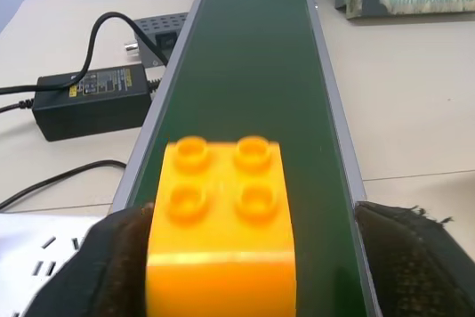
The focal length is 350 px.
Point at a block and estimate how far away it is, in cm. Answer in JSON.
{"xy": [221, 243], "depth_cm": 7.8}
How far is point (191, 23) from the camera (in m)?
0.246
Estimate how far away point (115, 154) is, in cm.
26.8
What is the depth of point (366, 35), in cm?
38.8
